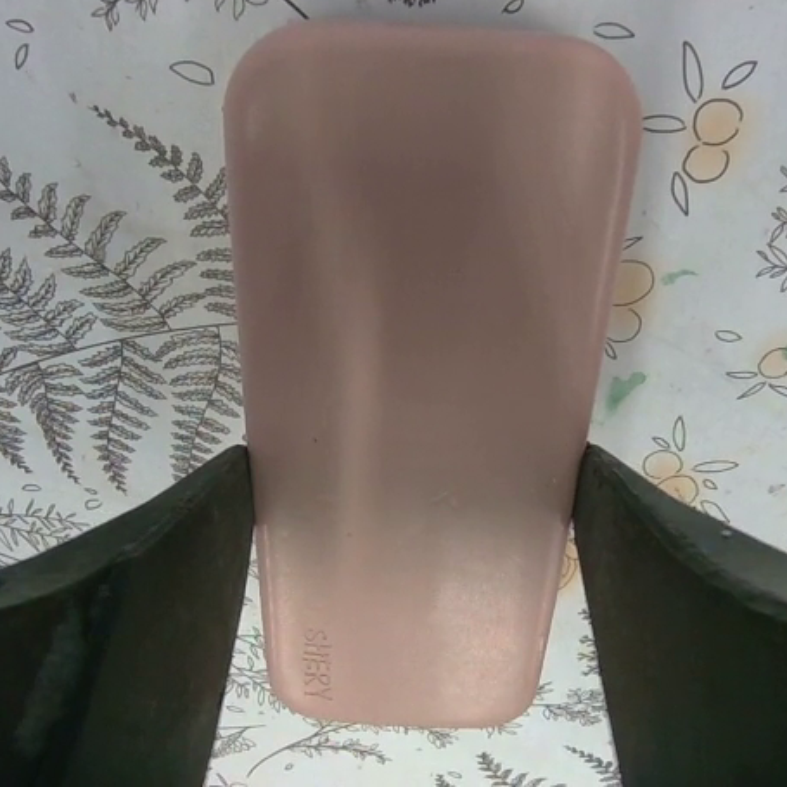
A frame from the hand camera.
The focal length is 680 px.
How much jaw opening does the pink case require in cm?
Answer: 6.9 cm.
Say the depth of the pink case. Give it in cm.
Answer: 11.8 cm.
